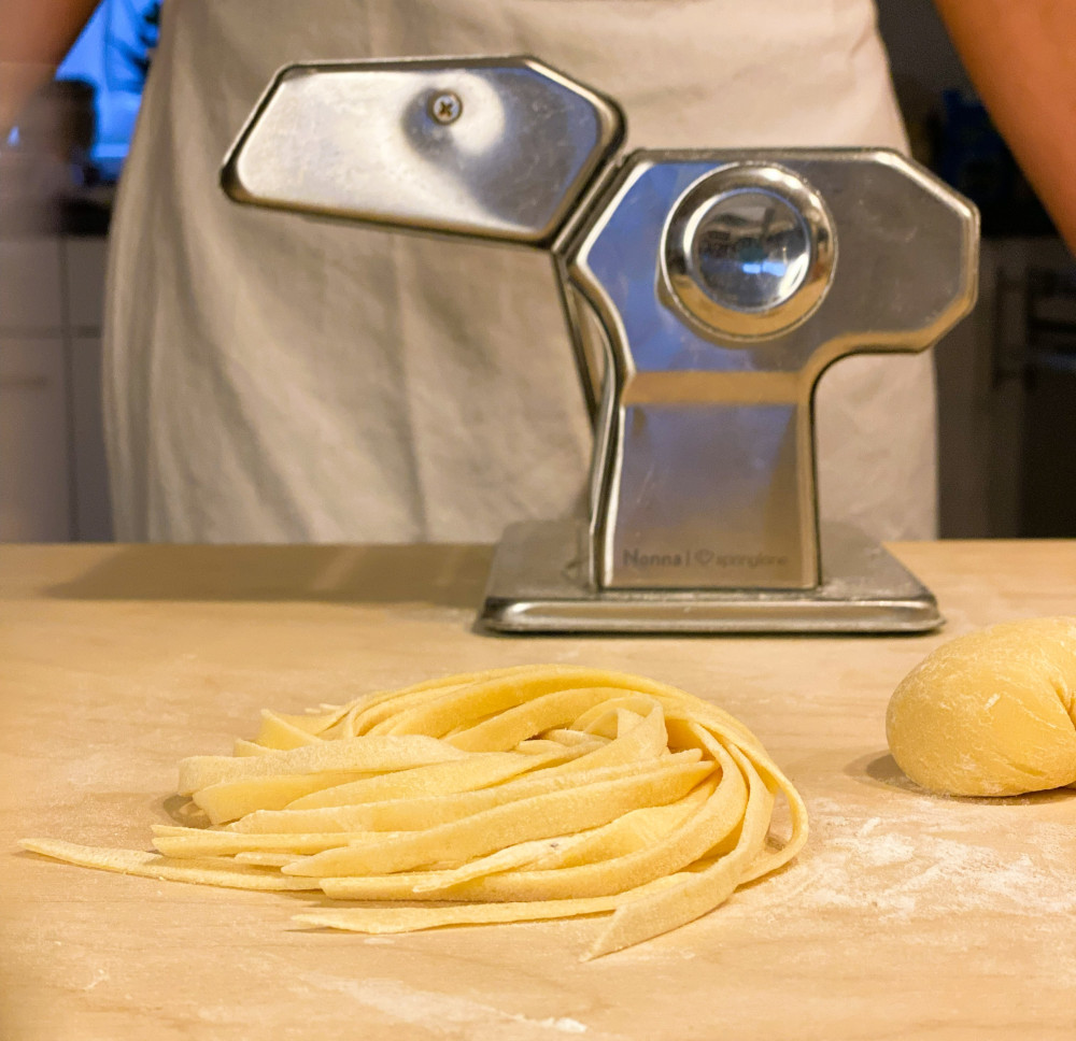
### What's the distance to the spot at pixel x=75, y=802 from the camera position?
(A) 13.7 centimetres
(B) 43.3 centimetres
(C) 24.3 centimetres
(B) 43.3 centimetres

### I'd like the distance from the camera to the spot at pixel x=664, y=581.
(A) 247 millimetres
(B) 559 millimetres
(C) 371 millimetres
(B) 559 millimetres

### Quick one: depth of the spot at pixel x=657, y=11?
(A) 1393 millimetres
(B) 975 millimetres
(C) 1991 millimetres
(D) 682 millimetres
(D) 682 millimetres

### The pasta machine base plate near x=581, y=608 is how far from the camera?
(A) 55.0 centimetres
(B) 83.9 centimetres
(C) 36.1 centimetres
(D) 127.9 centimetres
(A) 55.0 centimetres

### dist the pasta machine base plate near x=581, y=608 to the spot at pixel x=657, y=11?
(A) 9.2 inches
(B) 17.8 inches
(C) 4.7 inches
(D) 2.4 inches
(A) 9.2 inches

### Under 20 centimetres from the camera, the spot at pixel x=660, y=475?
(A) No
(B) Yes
(A) No

